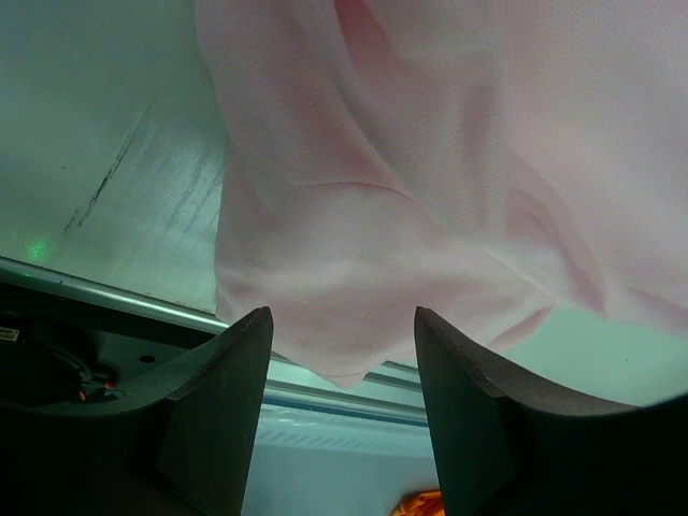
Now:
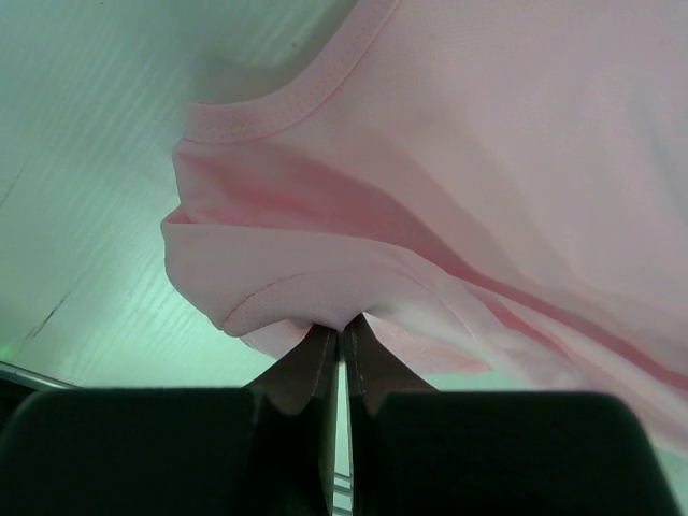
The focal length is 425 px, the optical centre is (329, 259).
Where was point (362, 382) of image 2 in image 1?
on the gripper
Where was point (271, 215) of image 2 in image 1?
out of view
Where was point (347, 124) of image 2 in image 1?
out of view
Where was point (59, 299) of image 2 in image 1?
[113, 154]
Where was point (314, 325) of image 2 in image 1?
on the gripper
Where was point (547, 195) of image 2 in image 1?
out of view
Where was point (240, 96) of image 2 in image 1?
out of view
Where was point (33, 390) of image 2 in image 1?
[95, 306]
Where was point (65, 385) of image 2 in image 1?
[138, 296]
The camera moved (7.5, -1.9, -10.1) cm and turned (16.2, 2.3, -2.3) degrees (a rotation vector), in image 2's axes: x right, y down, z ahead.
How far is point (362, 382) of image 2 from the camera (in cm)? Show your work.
Match in image 1: it moves with the camera, so can't triangulate
Estimated depth ≈ 8.2 cm
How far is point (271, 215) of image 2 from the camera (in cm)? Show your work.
Match in image 1: out of view, so can't triangulate
Estimated depth ≈ 18.6 cm
